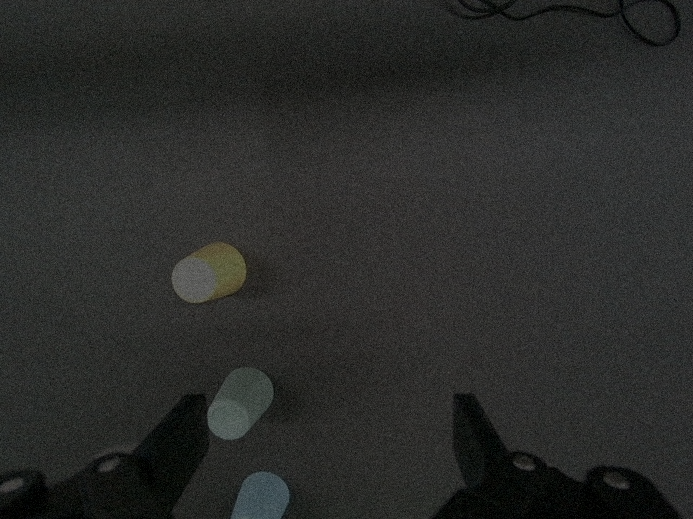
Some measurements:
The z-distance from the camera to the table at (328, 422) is 0.61 m.
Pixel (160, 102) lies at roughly 0.56 m from the camera.
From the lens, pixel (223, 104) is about 0.55 m away.
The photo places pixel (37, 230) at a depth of 0.60 m.
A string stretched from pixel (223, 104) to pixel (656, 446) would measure 0.76 m.
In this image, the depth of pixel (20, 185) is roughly 0.59 m.
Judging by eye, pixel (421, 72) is 0.53 m from the camera.
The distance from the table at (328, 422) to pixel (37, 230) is 0.51 m.
